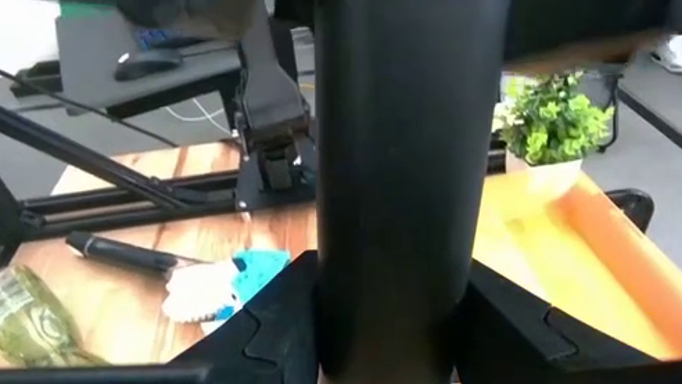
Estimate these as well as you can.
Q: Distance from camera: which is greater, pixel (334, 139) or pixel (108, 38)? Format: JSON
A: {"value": "pixel (108, 38)"}
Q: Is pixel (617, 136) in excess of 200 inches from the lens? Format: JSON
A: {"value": false}
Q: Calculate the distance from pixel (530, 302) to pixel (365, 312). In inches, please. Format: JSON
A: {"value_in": 1.1}
